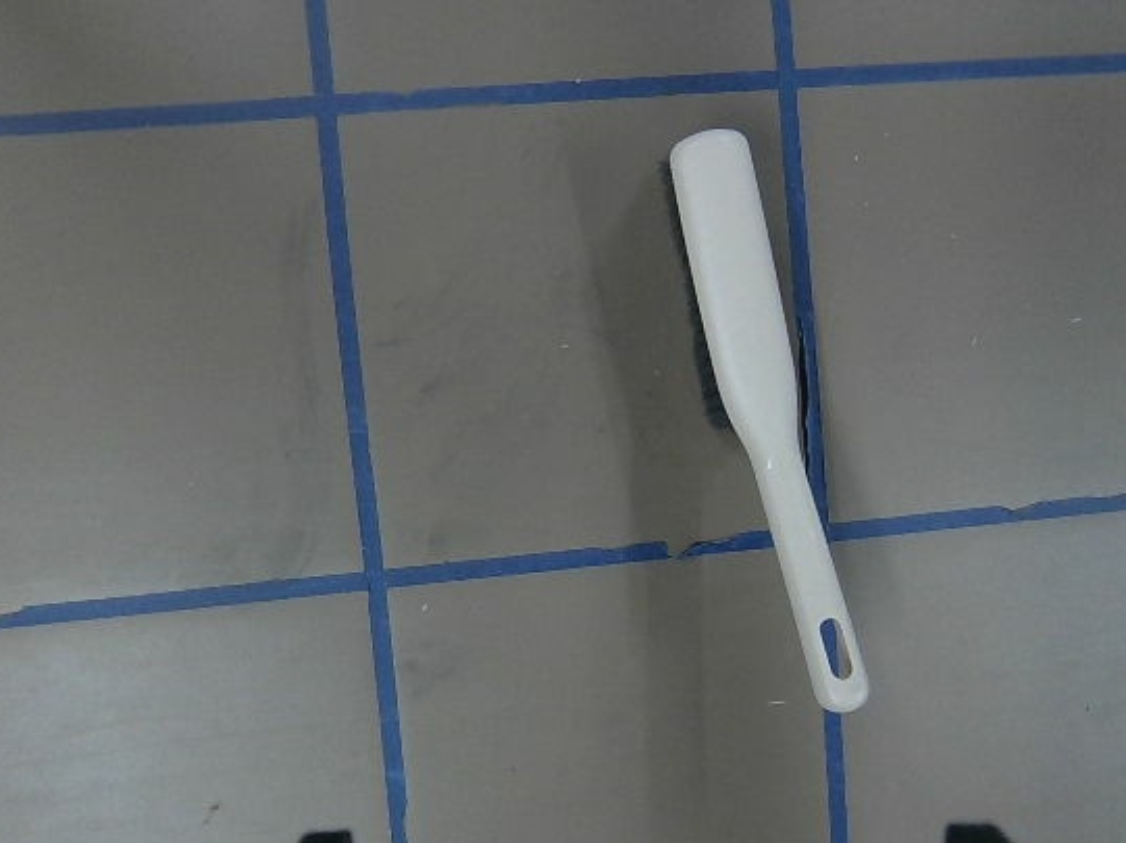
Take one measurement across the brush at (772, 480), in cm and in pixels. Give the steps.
True size ≈ 27.2 cm
Edges: (696, 133), (823, 706)
Size in the image = sqrt((823 - 696)^2 + (706 - 133)^2) = 587 px
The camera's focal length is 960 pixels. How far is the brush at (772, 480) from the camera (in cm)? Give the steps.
Distance = focal length * true size / size in the image = 960 * 27.2 / 587 = 44.5 cm
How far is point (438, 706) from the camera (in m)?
0.51
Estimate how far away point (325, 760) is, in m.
0.50
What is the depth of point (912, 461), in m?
0.52
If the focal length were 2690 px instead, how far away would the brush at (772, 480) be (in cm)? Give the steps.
Distance = focal length * true size / size in the image = 2690 * 27.2 / 587 = 124.6 cm
